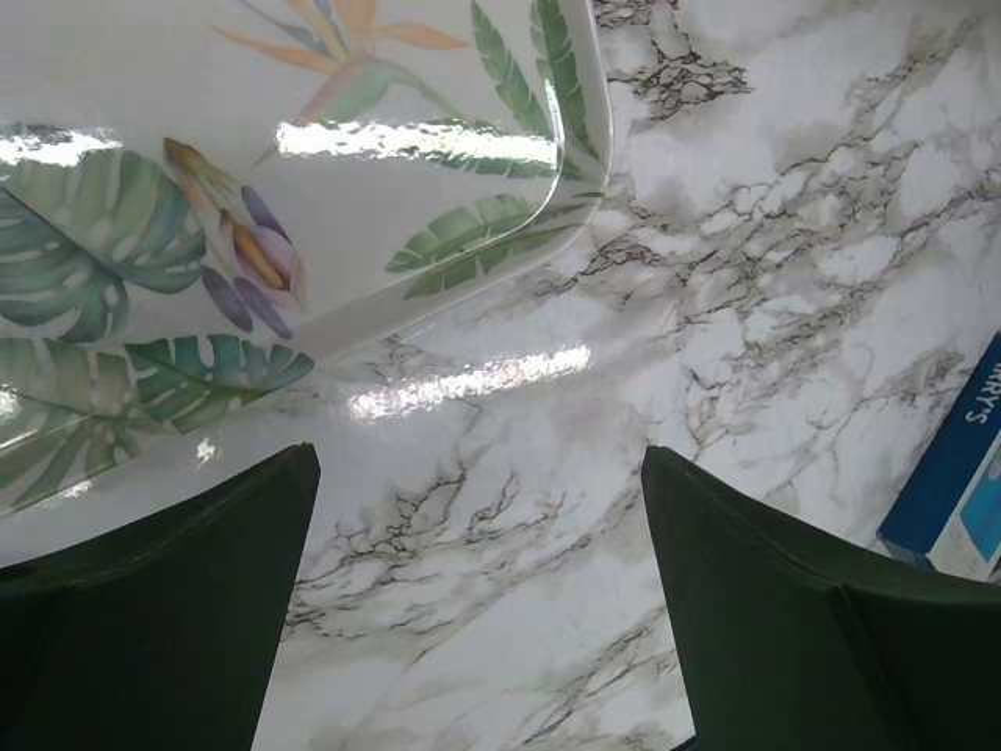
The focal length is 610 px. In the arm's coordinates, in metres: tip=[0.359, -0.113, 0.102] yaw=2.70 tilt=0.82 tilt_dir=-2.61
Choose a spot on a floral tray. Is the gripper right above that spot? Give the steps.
Floral tray: at (247, 186)
Spot straight below the gripper: (366, 390)
Error right in the image ≈ -0.037 m
Error up in the image ≈ 0.068 m
Image right, in the arm's axes = (cos(yaw), sin(yaw)) = (cos(2.70), sin(2.70)) = (-0.904, 0.427)
Image up, in the arm's axes = (-sin(yaw), cos(yaw)) = (-0.427, -0.904)
Move = error right × image right + error up × image up = -0.037 × (-0.904, 0.427) + 0.068 × (-0.427, -0.904) = (0.004, -0.077) m
Target = tip + move = (0.359, -0.113) + (0.004, -0.077) = (0.363, -0.190) m
Distance to move = √(0.004² + (-0.077)²) = 0.077 m
Lined up (within 0.02 m)? 0.077 ≥ 0.02, so no
